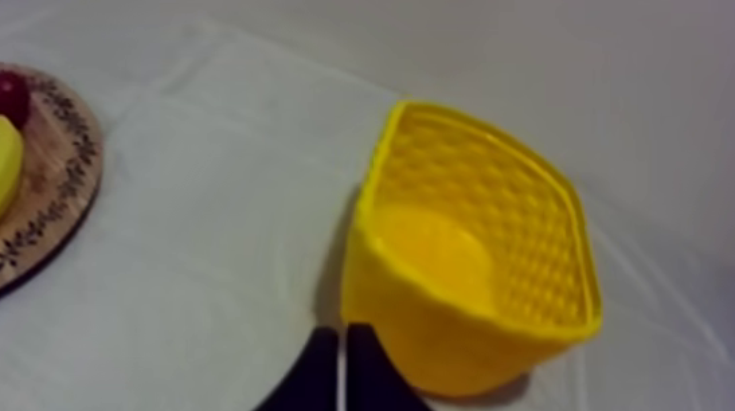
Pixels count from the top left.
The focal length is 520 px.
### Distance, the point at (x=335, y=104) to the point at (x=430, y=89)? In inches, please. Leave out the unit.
5.1

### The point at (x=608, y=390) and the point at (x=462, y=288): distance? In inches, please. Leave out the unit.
6.6

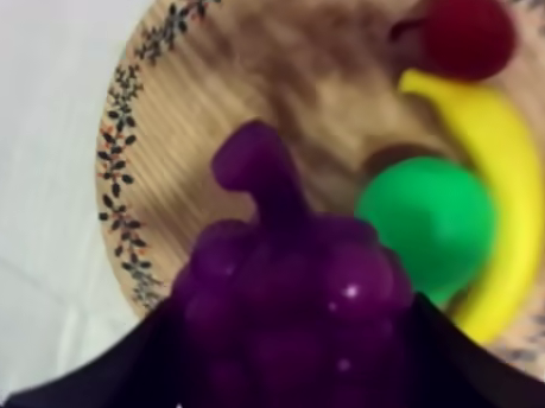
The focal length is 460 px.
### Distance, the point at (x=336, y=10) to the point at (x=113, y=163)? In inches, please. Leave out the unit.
5.8

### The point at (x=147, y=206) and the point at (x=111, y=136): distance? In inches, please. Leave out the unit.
1.8

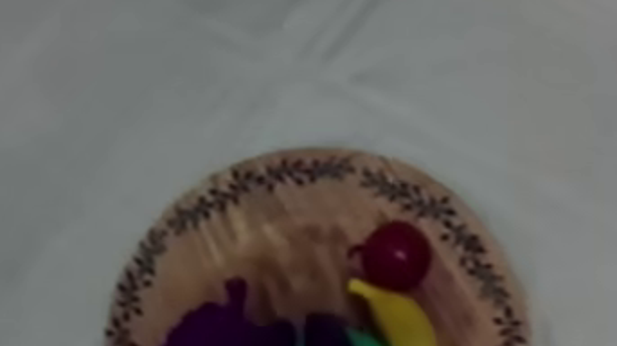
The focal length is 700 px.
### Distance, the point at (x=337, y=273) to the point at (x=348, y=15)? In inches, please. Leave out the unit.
8.7

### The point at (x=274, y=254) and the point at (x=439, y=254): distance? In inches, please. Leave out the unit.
4.7

